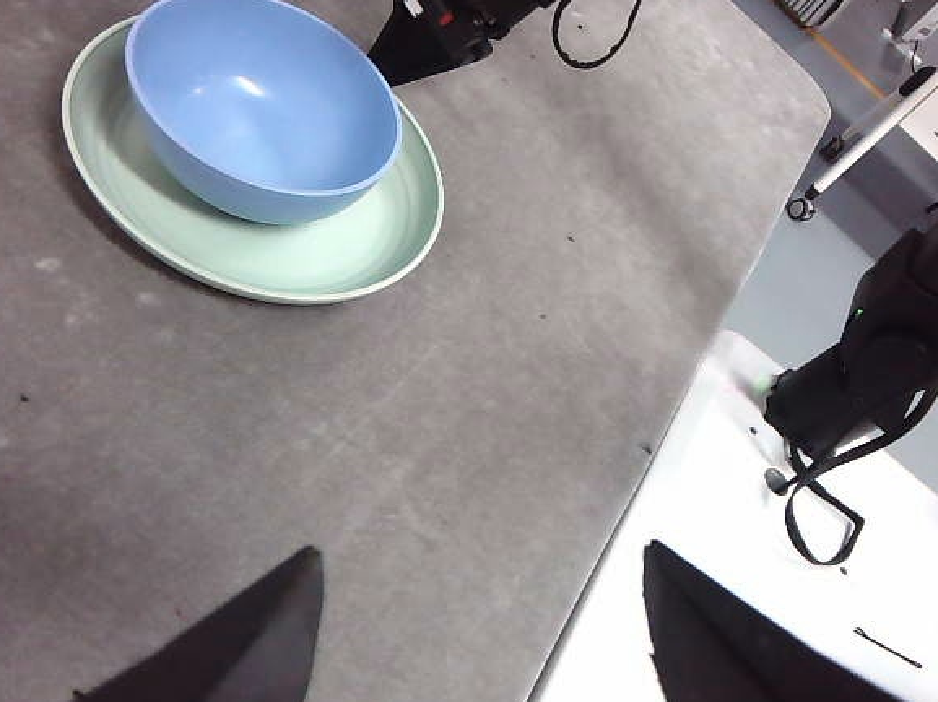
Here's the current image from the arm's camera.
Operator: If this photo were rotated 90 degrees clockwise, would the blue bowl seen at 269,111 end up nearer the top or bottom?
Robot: top
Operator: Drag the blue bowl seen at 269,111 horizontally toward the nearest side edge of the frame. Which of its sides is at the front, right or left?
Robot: left
